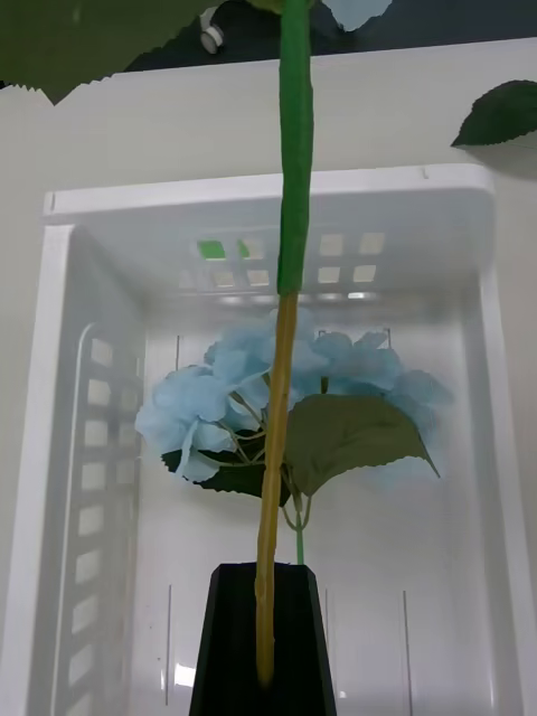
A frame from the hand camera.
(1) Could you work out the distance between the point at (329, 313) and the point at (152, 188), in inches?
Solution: 6.1
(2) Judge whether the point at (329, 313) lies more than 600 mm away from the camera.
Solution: No
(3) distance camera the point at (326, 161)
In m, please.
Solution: 0.366
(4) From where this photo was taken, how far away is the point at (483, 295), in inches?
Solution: 11.4
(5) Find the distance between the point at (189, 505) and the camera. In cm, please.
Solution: 31.0
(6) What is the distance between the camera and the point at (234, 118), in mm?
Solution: 384
